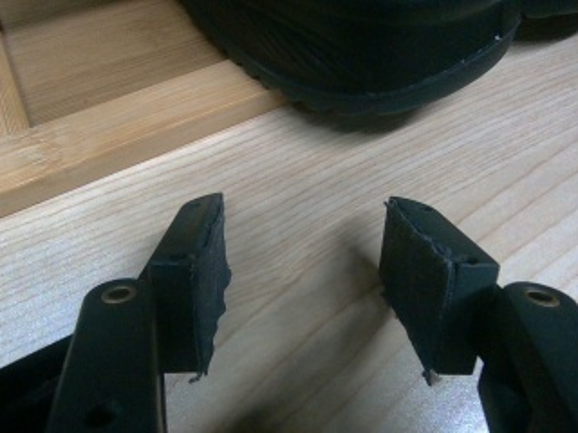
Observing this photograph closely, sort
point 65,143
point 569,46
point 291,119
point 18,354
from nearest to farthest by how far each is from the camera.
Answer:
point 18,354
point 65,143
point 291,119
point 569,46

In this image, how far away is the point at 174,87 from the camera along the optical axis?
0.416 feet

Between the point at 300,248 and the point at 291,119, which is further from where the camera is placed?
the point at 291,119

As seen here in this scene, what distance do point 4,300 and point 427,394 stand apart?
0.365 ft

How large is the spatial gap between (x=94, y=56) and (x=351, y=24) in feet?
0.319

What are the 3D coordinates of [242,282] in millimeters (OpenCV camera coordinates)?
(-13, 18, 107)

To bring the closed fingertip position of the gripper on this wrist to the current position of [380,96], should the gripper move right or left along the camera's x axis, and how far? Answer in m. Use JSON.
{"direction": "right", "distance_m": 0.021}

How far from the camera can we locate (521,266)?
0.377 ft

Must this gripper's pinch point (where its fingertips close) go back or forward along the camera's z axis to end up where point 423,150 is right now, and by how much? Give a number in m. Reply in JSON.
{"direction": "forward", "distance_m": 0.020}

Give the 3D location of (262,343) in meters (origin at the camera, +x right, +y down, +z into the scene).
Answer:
(-0.007, 0.032, 0.099)

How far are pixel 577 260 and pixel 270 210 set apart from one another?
9.0cm

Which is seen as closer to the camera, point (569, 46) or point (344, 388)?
point (344, 388)

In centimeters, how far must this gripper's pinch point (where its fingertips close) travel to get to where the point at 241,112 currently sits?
5.0

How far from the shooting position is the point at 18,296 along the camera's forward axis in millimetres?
101

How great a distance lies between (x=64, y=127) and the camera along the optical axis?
117 millimetres

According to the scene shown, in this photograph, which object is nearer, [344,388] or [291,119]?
[344,388]

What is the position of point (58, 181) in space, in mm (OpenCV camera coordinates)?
(-68, -10, 112)

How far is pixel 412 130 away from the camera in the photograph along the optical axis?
0.453ft

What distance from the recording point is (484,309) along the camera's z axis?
0.070 meters

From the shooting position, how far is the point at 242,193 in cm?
12.1

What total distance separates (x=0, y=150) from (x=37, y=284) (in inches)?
1.66

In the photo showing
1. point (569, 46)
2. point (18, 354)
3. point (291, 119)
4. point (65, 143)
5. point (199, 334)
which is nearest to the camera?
point (199, 334)

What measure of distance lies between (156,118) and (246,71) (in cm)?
3.4

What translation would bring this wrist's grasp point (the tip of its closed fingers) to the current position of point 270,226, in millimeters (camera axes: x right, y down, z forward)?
(-10, -5, 3)

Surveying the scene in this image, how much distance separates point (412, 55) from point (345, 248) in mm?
54

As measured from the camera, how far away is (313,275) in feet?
0.359

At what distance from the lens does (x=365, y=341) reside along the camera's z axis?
10.1cm
